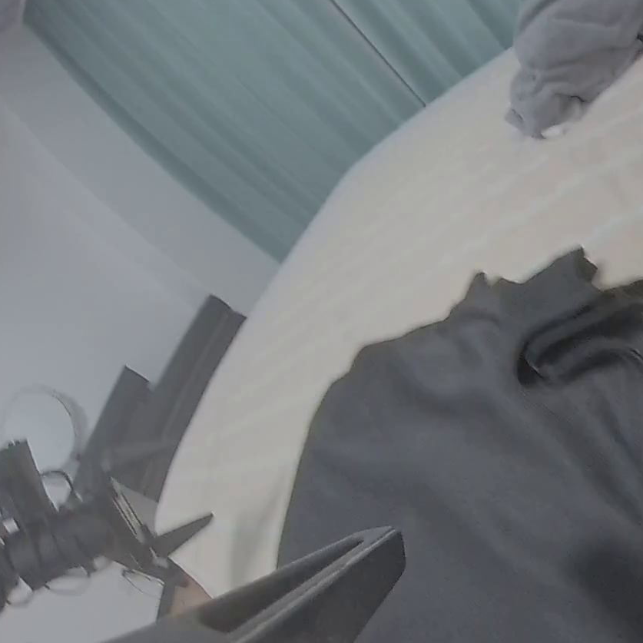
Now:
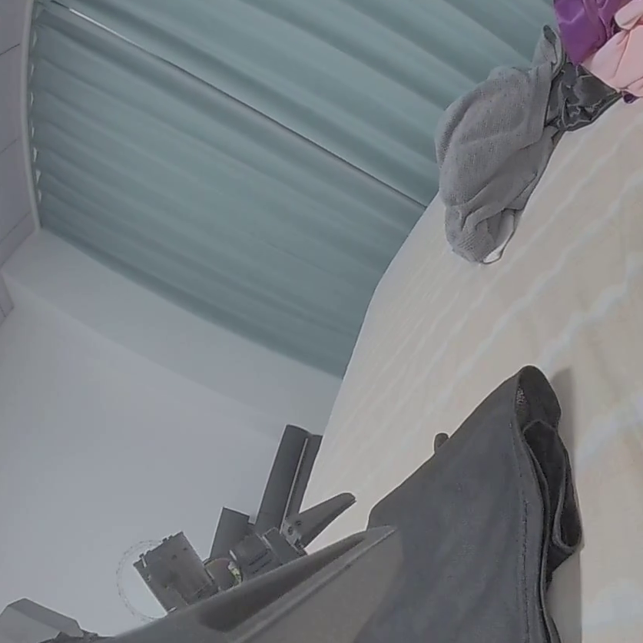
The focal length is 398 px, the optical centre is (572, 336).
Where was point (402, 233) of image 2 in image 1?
[398, 121]
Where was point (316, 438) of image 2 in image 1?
[239, 313]
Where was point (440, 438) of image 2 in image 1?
[479, 279]
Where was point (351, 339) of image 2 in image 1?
[301, 222]
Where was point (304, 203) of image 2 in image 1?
[301, 65]
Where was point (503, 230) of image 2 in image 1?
[569, 112]
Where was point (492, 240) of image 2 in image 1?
[557, 116]
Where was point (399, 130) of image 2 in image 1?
[426, 20]
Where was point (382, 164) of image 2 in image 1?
[396, 49]
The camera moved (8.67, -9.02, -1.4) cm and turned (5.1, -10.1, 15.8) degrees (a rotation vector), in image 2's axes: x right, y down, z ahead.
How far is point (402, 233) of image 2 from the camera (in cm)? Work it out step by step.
In image 1: (398, 121)
Lens distortion: too large to triangulate
Estimated depth: about 179.9 cm
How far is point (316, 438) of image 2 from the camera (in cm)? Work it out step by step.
In image 1: (239, 313)
Lens distortion: too large to triangulate
Estimated depth: about 229.4 cm
